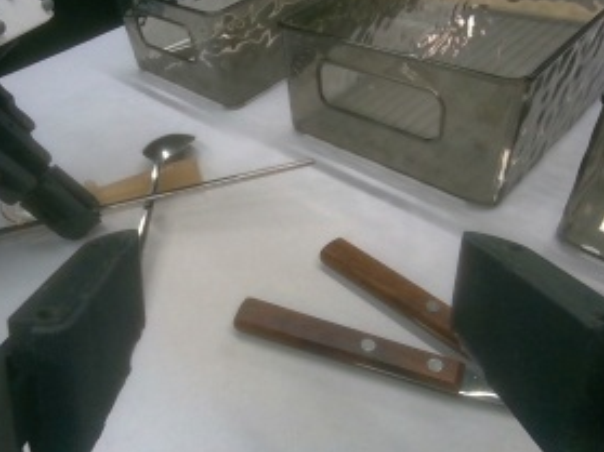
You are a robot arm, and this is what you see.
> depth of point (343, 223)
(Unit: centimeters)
27 centimeters
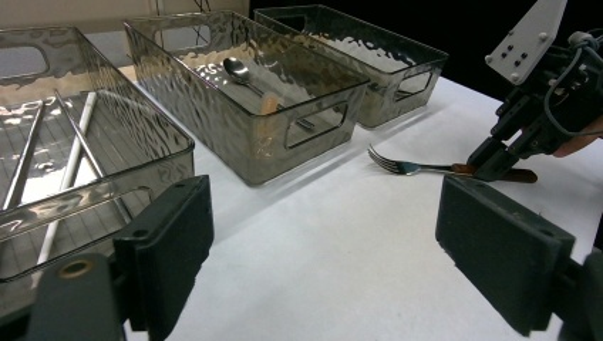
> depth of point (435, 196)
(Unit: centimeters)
31 centimeters
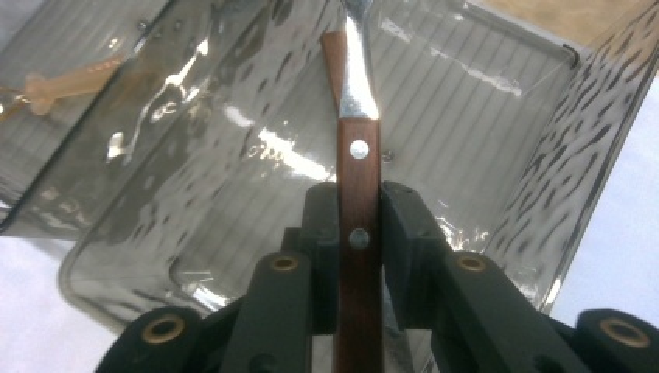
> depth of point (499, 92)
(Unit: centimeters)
21 centimeters
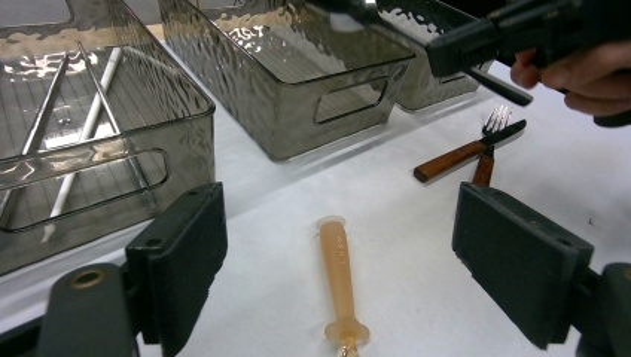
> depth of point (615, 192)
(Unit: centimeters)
33 centimeters
